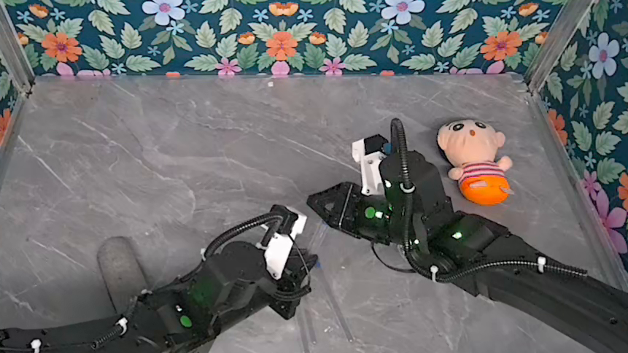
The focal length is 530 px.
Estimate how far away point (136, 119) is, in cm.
116.1
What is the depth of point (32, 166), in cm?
109.3
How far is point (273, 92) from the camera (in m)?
1.20
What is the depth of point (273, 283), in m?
0.70
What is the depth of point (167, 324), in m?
0.60
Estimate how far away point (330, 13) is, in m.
1.13
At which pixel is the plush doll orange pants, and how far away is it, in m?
(481, 189), 0.975 m
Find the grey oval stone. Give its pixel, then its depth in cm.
(120, 267), 91.0 cm
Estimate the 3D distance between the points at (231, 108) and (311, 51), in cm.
22.7
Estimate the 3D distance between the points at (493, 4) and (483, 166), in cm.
35.7
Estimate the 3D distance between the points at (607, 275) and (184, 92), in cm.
89.2
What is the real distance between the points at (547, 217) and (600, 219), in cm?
14.1
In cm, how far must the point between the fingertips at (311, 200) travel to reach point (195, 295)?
25.6
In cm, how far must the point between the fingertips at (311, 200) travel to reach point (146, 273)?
33.0
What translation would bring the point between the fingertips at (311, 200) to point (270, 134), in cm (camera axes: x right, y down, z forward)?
-5.2, -9.8, 31.3
